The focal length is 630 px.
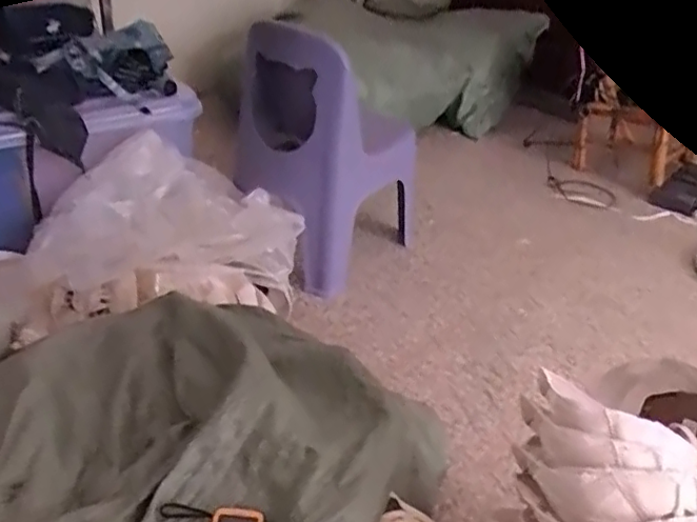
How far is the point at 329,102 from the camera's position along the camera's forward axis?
1.281 m

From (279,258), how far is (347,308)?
231mm

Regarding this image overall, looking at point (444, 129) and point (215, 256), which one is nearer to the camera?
point (215, 256)

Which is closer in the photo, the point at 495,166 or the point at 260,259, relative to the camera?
the point at 260,259

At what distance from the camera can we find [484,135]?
214.6 centimetres

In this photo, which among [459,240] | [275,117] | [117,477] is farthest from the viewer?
[459,240]

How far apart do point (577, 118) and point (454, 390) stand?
3.848 ft

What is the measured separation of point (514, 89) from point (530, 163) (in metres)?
0.422

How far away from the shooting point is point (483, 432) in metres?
1.150

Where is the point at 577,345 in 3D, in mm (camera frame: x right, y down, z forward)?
(487, 180, 1346)

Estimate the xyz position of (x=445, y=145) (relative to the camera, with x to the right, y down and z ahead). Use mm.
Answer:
(315, -373, 2046)

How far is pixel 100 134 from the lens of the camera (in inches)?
45.10

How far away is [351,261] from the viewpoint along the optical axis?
4.917 ft

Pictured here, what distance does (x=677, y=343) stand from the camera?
1414 mm

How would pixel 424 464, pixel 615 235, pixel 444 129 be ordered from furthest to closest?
pixel 444 129, pixel 615 235, pixel 424 464

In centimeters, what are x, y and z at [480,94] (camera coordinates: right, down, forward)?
(45.3, -57.2, 217.1)

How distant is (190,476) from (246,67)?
2.967 feet

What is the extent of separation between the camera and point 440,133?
208.7 centimetres

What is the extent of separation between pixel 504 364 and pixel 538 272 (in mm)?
481

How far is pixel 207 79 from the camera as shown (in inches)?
82.95

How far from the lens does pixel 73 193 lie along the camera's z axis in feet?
3.810

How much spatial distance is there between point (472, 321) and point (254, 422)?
758mm

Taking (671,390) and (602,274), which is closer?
(671,390)
